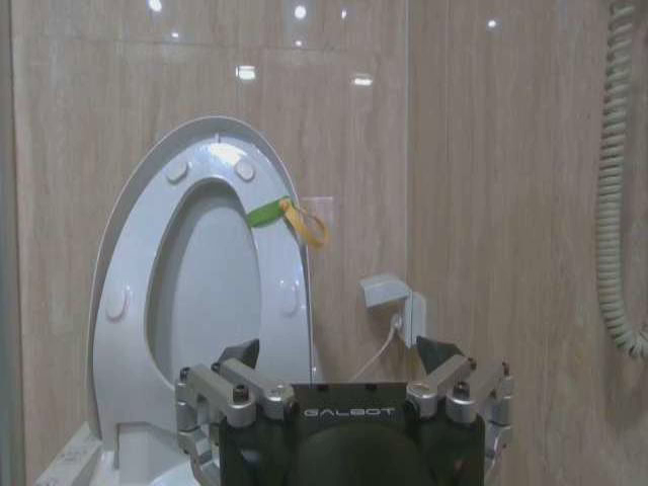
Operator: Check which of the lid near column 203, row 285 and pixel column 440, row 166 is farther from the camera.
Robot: pixel column 440, row 166
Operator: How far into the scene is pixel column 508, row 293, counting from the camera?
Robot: 50.6 cm
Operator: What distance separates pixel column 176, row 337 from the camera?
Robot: 61.9 cm
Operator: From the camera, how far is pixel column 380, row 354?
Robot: 96.1 cm
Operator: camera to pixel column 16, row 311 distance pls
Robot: 87.2 cm
